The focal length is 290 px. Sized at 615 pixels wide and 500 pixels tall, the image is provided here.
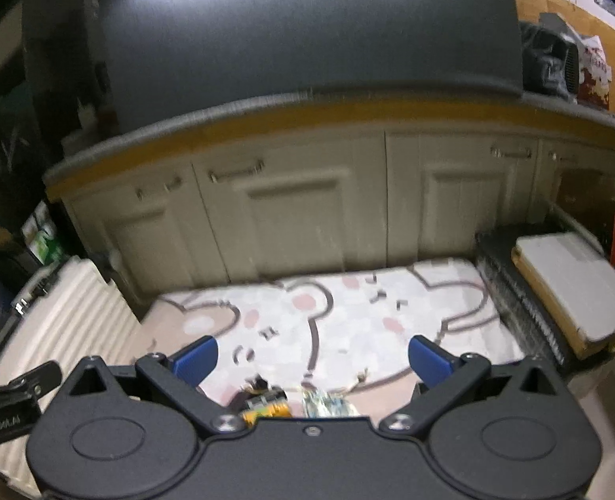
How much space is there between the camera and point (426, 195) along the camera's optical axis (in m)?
0.527

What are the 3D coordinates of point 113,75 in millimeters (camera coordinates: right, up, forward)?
(-334, 305, 359)

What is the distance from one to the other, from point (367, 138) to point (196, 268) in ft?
1.458

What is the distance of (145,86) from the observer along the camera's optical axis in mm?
383

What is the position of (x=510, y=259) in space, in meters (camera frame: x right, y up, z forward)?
(0.377, -0.013, 0.458)

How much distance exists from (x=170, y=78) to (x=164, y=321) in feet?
1.552

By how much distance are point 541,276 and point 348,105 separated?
404mm

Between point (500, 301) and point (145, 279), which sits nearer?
point (500, 301)

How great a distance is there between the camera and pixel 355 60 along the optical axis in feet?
1.205

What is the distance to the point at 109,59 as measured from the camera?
33.8cm

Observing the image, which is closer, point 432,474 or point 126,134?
point 432,474

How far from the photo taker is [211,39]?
349mm

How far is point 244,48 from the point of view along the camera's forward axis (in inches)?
14.19

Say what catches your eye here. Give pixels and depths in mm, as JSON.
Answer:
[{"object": "cartoon-printed mat", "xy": [348, 307], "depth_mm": 527}, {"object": "dark ribbed case", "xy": [518, 304], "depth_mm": 388}, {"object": "grey worktop", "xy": [237, 109], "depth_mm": 411}, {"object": "flat pale box", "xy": [567, 284], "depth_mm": 324}]

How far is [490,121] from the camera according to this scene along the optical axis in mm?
419

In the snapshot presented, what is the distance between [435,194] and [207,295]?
0.512 meters

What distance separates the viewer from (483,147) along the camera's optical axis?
46.4 cm

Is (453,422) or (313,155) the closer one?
(453,422)
